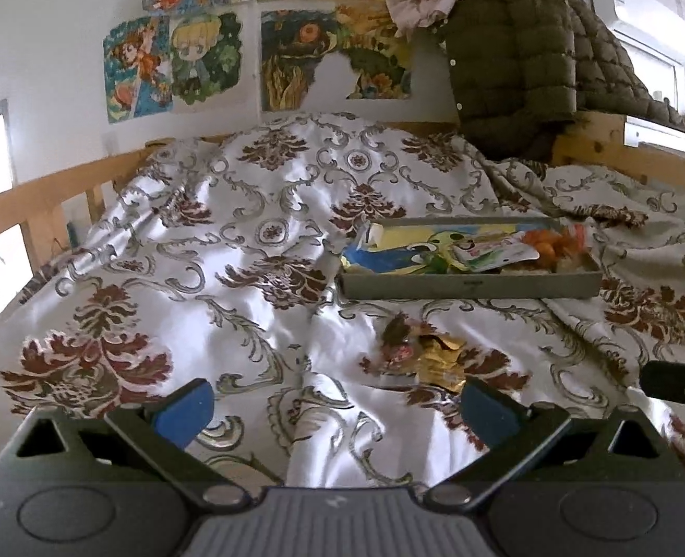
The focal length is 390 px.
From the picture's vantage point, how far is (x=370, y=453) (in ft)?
0.784

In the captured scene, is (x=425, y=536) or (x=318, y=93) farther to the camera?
(x=318, y=93)

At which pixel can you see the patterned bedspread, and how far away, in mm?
[238, 250], 594 mm

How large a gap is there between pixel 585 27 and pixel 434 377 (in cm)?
114.2

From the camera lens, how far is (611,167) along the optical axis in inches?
26.63

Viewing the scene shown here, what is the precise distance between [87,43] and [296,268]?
1.261 meters

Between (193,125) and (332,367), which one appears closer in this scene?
(332,367)

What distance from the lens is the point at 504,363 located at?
13.75 inches

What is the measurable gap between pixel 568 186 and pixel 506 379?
1.867 ft

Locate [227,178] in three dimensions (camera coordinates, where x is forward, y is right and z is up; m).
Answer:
(0.774, -0.242, 0.212)

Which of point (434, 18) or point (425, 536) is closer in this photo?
point (425, 536)

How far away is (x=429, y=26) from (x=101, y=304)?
123.9 cm

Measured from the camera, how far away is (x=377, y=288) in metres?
0.486

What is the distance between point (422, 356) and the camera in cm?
36.2

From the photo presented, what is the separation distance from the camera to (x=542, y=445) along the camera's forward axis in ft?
0.230

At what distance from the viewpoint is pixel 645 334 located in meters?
0.341

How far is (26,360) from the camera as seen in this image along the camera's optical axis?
0.256m

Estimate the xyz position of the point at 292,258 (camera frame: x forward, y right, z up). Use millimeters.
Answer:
(572, -73, 30)
